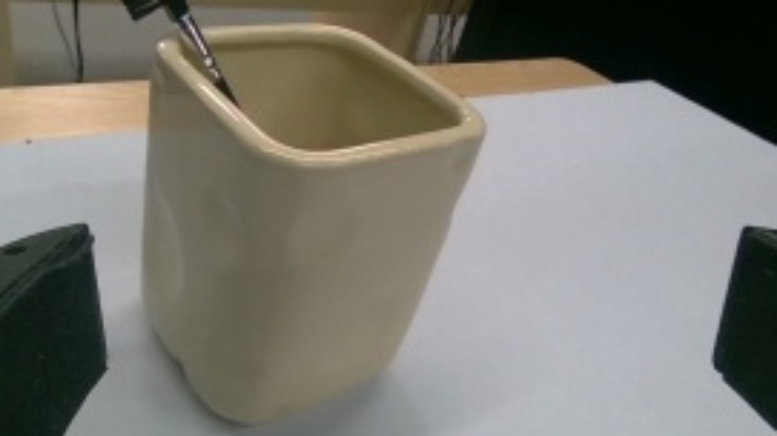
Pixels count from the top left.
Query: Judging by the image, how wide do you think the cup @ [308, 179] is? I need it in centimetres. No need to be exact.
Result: 10
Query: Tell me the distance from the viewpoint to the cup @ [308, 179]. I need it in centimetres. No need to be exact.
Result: 15
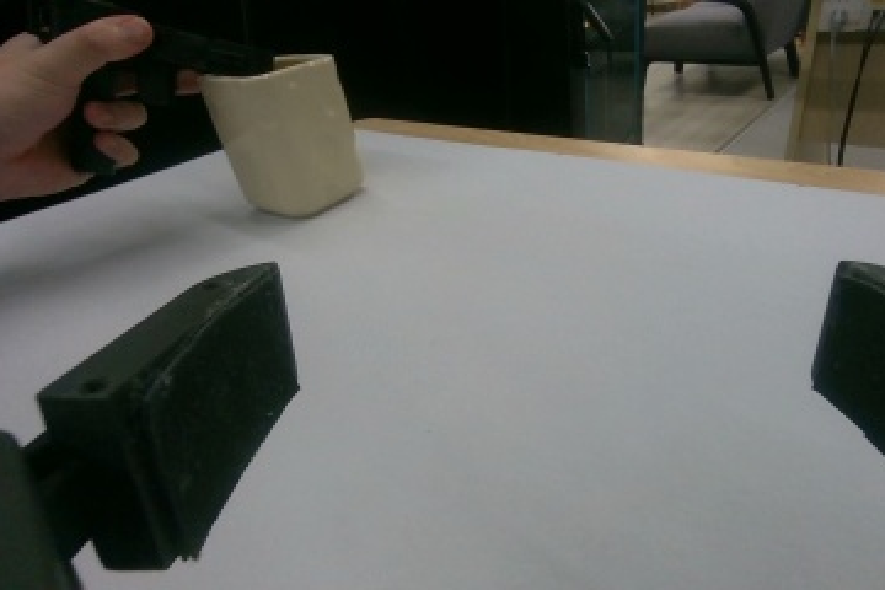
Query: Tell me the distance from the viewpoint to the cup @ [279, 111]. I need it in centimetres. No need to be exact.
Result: 38
